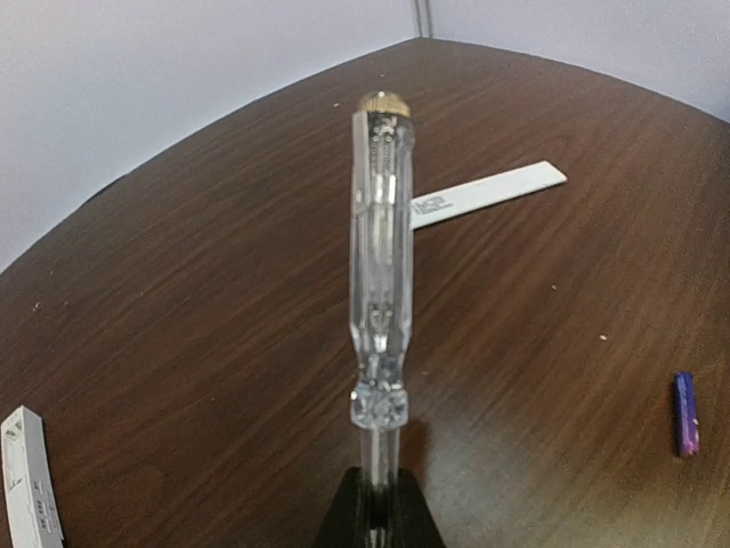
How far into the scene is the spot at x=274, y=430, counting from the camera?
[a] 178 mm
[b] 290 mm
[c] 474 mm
a
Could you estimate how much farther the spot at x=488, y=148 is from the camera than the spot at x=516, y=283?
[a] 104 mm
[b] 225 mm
a
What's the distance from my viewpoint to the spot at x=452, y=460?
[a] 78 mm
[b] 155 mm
b
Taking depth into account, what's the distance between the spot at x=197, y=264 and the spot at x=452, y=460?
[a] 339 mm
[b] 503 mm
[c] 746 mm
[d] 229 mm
d
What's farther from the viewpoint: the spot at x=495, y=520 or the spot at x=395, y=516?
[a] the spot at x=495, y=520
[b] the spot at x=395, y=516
a
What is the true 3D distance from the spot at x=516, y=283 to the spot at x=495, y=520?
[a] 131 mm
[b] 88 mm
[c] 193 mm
a
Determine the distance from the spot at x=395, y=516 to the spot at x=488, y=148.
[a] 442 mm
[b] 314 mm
b
